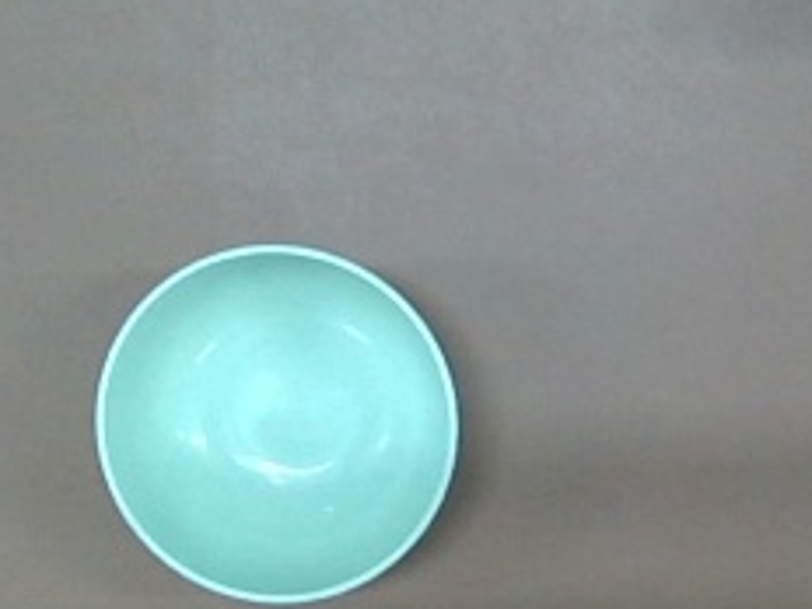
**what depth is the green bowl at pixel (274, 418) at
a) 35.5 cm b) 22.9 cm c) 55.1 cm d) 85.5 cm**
c) 55.1 cm

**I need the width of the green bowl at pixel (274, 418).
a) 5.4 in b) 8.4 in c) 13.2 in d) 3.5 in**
a) 5.4 in

